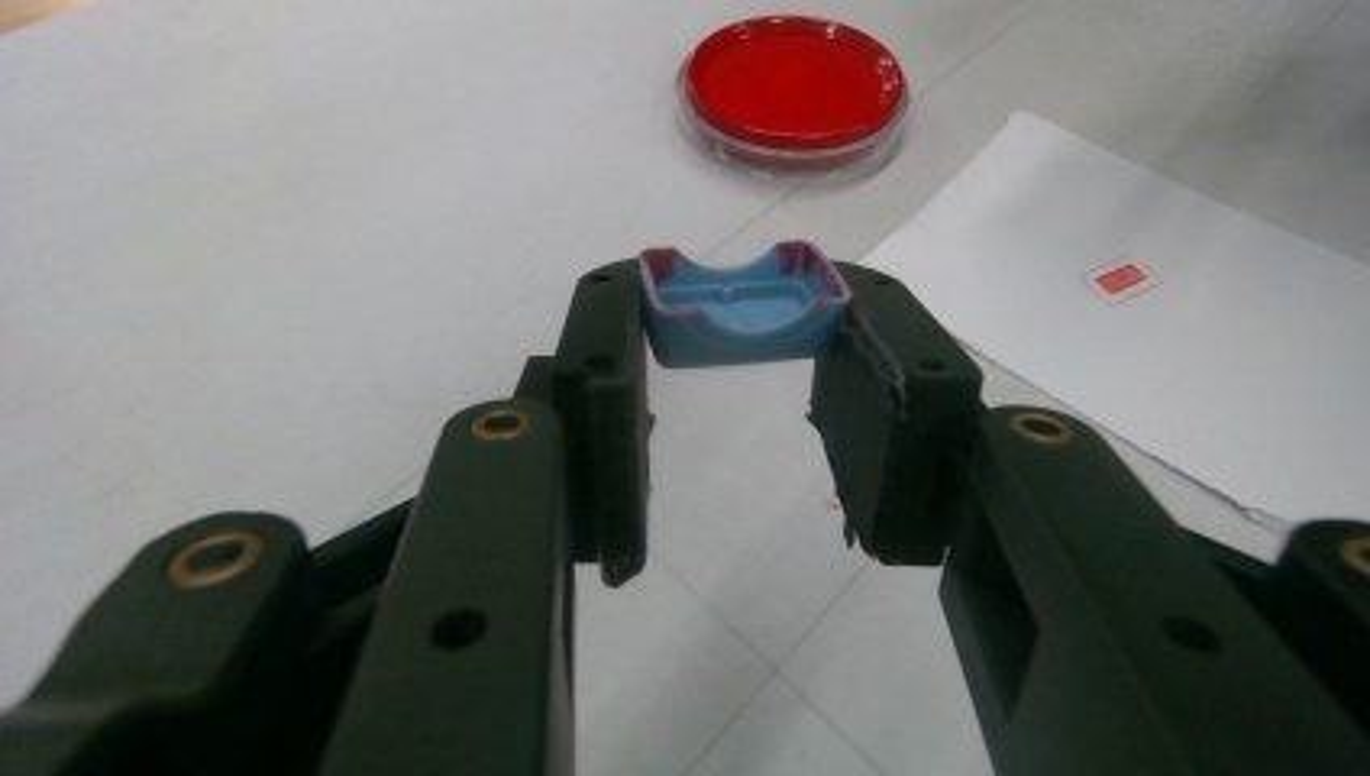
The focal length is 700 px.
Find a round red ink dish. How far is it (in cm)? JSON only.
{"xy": [793, 82], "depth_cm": 24.3}
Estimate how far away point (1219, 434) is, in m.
0.176
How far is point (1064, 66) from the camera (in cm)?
27.0
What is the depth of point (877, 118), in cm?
23.0
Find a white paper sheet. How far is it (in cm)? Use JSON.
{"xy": [1210, 363], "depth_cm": 18.9}
